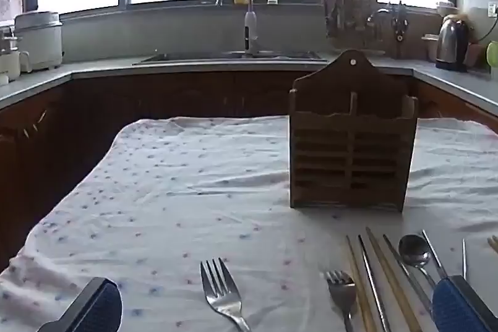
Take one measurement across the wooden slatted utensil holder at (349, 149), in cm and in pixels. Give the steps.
Actual size: about 15.6 cm
Edges: (289, 127), (416, 132)
Size in the image = sqrt((416 - 289)^2 + (132 - 127)^2) = 127 px
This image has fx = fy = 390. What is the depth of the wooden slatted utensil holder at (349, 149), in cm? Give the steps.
Depth = focal length * actual size / size in the image = 390 * 15.6 / 127 = 47.9 cm
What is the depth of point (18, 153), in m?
1.154
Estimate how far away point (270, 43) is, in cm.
197.9
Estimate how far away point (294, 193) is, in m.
0.496
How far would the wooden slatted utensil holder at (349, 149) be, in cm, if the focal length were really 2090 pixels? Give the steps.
Depth = focal length * actual size / size in the image = 2090 * 15.6 / 127 = 256.7 cm
